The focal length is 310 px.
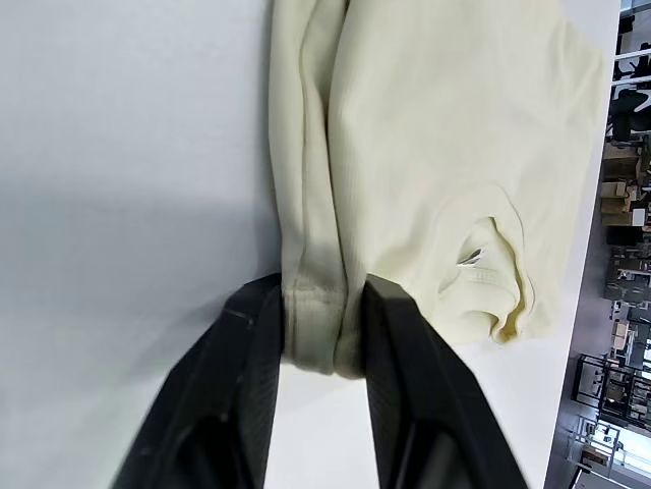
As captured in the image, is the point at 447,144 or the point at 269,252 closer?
the point at 269,252

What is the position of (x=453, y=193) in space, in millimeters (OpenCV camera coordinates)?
(55, -29, 133)

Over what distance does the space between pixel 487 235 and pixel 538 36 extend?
12.9cm

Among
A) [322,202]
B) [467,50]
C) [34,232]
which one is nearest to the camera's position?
[34,232]

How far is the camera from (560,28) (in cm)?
20.6

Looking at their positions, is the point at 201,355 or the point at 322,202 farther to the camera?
the point at 322,202

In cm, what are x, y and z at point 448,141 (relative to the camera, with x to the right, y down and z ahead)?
(5.0, -4.9, 12.5)

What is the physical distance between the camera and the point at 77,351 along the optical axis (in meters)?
0.068

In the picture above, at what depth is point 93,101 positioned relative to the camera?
2.43 inches

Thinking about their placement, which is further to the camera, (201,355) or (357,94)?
(357,94)

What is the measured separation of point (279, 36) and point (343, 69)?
1.8 centimetres

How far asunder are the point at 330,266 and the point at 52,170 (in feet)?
0.206

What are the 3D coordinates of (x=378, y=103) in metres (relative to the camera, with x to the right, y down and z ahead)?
(0.016, -0.046, 0.090)

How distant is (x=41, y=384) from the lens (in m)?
0.065

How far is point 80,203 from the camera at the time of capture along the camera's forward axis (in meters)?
0.064

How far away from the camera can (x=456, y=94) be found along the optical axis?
123mm

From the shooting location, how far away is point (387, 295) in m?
0.073

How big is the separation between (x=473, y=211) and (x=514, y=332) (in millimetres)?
118

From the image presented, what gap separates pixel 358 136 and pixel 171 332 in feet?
0.235

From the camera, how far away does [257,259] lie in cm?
8.6

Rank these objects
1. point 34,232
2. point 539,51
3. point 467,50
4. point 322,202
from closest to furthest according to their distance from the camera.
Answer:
point 34,232 → point 322,202 → point 467,50 → point 539,51

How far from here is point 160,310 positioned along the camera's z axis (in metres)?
0.076
